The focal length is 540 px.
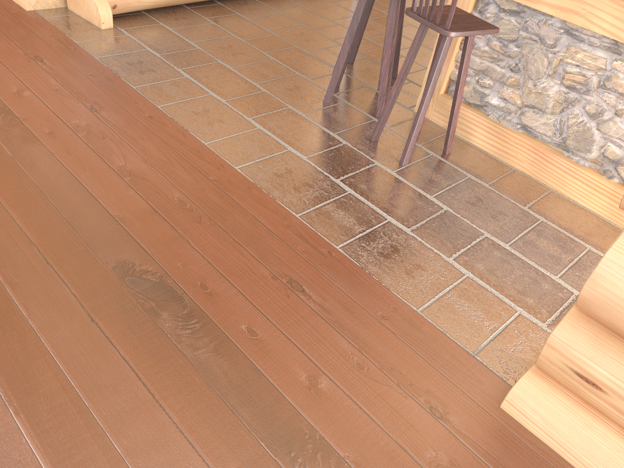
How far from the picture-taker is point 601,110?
3177 mm

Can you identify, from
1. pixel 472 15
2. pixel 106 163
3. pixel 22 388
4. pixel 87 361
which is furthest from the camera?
pixel 472 15

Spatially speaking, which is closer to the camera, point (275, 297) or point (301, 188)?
point (275, 297)

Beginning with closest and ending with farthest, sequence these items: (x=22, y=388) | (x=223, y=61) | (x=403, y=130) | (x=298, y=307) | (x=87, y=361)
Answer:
(x=22, y=388) < (x=87, y=361) < (x=298, y=307) < (x=403, y=130) < (x=223, y=61)

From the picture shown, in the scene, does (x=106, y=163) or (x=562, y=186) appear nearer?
(x=106, y=163)

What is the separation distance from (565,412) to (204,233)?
1.72m

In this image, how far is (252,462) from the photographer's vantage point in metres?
1.79

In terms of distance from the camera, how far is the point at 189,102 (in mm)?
3604

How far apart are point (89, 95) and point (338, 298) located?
2.20 meters

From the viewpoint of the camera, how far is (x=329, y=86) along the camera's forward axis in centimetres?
385

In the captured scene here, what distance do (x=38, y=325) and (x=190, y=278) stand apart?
2.02ft

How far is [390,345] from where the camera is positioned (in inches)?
89.3

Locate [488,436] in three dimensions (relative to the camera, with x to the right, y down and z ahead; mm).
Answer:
(655, 750, 2006)

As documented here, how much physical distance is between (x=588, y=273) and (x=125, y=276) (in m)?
2.34

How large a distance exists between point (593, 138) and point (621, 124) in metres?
0.17

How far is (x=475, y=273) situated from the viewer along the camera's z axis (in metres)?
2.72

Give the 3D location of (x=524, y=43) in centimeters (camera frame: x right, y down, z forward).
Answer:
(132, -118, 336)

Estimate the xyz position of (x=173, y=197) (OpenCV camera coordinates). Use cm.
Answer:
(-71, -19, 280)

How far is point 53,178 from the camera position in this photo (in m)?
2.76

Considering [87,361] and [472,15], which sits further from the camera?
[472,15]

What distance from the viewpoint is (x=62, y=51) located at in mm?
3883

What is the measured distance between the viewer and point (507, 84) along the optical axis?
3.53m

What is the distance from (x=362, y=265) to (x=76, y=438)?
4.69 feet
